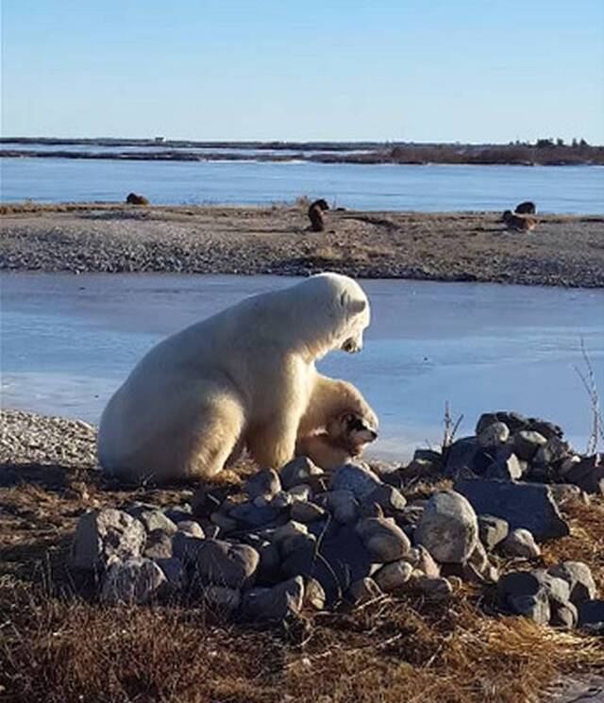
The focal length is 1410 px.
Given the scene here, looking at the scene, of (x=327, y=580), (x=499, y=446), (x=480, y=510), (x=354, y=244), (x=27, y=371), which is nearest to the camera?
(x=327, y=580)

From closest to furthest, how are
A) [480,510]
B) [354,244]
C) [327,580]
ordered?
[327,580] < [480,510] < [354,244]

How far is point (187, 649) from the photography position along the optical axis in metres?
4.82

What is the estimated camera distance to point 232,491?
782 centimetres

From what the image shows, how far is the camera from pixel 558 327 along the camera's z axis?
67.5 feet

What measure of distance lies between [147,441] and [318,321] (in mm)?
1294

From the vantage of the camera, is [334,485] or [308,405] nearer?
[334,485]

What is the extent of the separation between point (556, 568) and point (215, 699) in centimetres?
195

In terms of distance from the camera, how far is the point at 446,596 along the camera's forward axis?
18.1ft

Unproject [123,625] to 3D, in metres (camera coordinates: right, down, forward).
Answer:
(-0.62, 0.95, 4.93)

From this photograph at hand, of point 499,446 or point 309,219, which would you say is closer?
point 499,446

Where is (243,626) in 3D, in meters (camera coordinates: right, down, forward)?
(-0.22, 1.02, 5.26)

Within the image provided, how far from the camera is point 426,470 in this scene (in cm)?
830

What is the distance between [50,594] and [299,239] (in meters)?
28.4

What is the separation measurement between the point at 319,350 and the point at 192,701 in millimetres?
4430

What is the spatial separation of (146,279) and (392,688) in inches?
925

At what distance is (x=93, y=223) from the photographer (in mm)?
36219

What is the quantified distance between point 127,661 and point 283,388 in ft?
13.0

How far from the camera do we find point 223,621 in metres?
5.27

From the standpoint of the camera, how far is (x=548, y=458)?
8148 mm

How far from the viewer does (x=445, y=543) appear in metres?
5.89

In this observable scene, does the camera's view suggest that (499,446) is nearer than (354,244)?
Yes

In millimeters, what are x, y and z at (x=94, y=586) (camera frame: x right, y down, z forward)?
(-802, 909, 5469)
